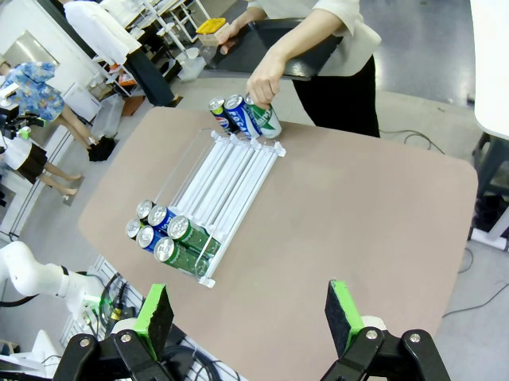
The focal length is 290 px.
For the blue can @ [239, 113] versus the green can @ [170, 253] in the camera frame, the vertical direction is up.
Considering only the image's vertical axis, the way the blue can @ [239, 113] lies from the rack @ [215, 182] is up.
